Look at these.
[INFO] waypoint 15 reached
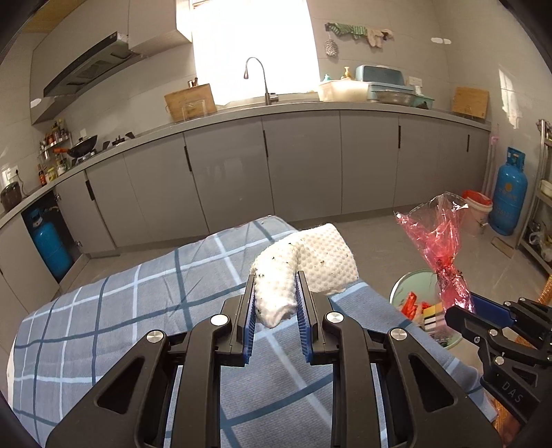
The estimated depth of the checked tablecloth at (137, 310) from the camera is 308 millimeters.
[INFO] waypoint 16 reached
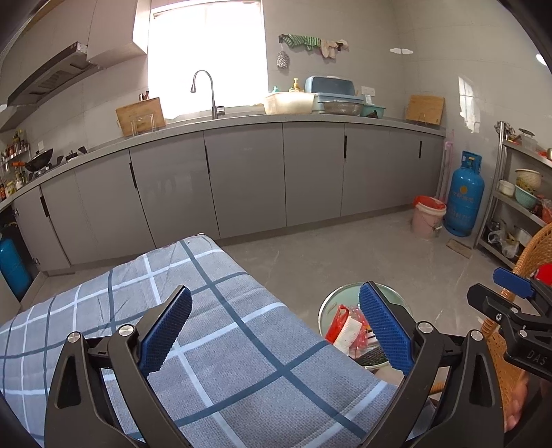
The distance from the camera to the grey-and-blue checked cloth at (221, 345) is 264 millimeters.
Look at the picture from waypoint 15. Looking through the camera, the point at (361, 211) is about 1326 millimeters away.
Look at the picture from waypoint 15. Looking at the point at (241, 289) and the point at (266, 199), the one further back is the point at (266, 199).
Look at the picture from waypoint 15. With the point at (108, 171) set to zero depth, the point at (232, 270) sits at -632 millimeters.
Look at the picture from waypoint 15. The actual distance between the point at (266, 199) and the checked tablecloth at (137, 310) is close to 996 millimeters.
